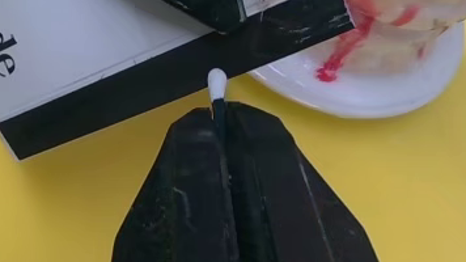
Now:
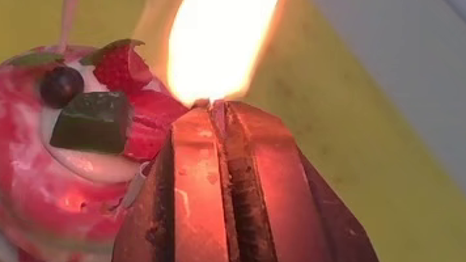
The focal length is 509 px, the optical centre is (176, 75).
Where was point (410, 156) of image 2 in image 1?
out of view
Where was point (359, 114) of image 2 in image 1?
out of view
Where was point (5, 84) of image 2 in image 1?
out of view
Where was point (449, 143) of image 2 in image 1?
out of view
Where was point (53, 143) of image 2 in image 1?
out of view
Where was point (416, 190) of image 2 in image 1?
out of view
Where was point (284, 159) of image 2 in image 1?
on the gripper
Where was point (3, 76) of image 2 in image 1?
out of view
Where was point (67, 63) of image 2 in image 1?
out of view
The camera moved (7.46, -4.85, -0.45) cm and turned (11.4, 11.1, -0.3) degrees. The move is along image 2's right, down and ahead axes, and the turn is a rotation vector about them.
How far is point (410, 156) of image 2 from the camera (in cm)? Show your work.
Same point in image 1: out of view, so can't triangulate
Depth by eye ≈ 38.5 cm
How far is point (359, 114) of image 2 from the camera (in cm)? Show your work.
Same point in image 1: out of view, so can't triangulate
Depth by eye ≈ 38.9 cm
